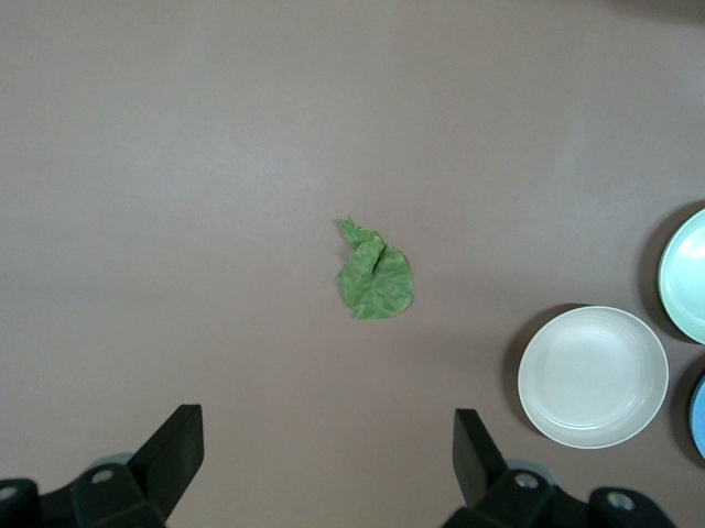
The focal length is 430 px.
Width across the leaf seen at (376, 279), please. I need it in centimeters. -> I'd put it at 9.1 centimeters.
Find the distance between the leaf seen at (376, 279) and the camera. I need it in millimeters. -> Depth: 582 millimeters.
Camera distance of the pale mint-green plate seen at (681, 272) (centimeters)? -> Depth: 56.9 centimeters.
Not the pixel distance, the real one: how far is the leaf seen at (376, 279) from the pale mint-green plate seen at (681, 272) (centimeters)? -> Around 41.0 centimeters.
